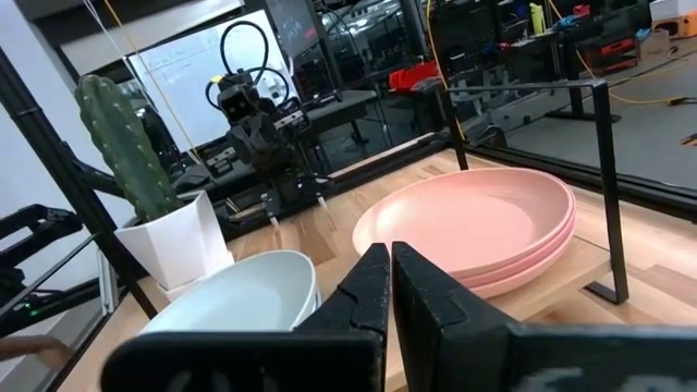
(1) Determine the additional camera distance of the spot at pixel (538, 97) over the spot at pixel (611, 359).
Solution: About 381 cm.
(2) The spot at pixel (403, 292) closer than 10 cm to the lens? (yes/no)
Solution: Yes.
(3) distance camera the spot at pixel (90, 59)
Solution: About 304 cm.
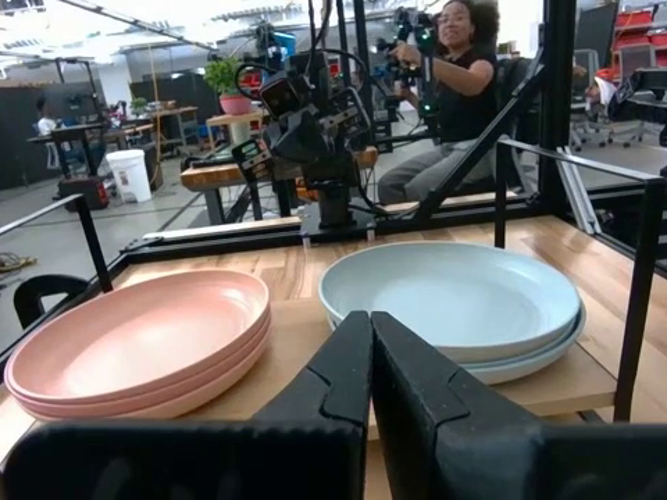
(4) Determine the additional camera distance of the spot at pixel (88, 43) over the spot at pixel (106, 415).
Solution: About 388 cm.
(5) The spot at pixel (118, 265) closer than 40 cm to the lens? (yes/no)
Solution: No.
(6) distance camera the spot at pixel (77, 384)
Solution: About 33 cm.
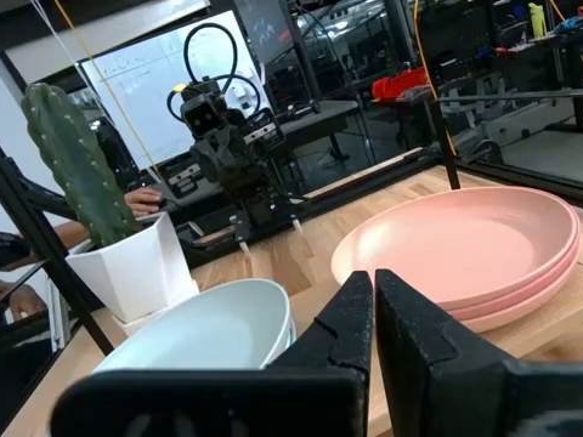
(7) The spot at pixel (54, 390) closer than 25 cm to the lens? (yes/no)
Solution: No.
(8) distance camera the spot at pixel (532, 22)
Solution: About 293 cm.
